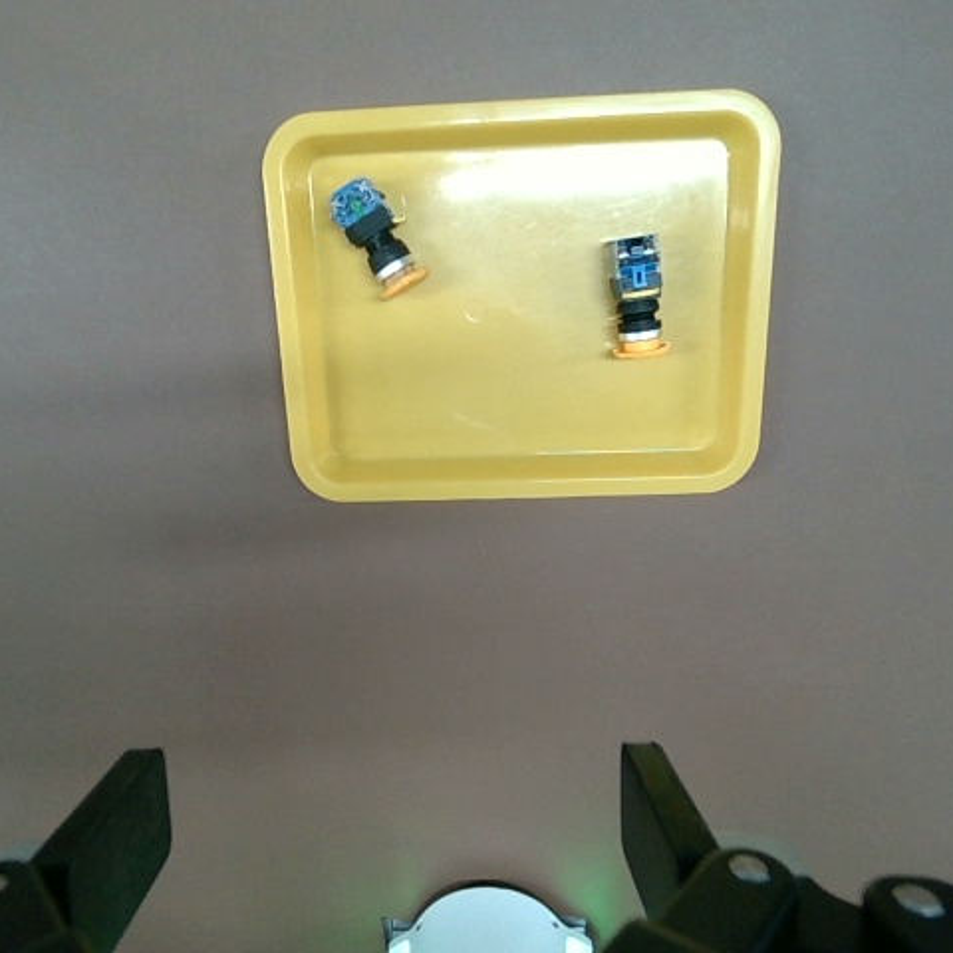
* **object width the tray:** 329 mm
